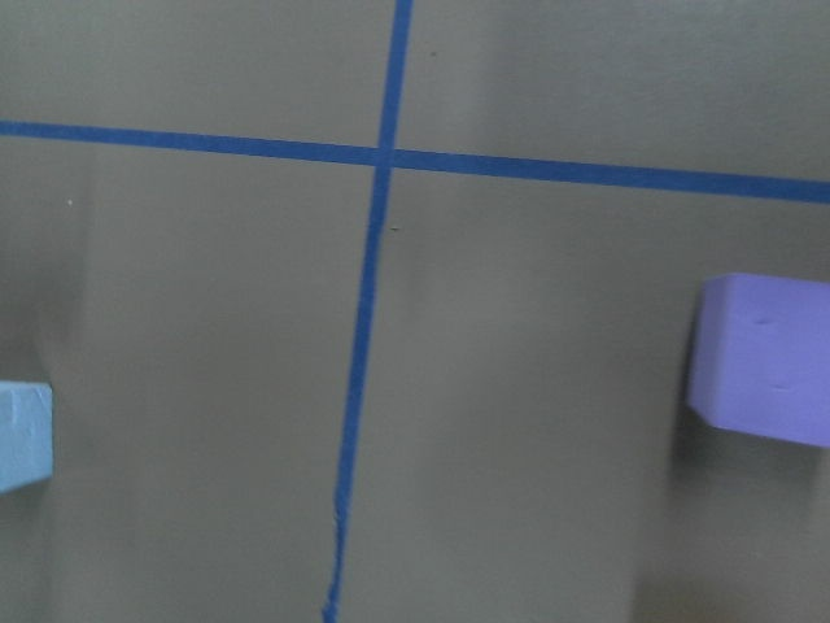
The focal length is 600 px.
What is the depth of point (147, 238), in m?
0.376
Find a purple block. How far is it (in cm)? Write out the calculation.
Location: (759, 382)
Edges: (757, 434), (776, 277)
Apparent span = √((776 - 757)² + (434 - 277)²) = 158 px
Real span ≈ 6.0 cm
Depth = focal length · real span / apparent span = 600 · 6.0 / 158 = 22.8 cm
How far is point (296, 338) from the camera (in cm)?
34.8
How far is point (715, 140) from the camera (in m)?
0.285
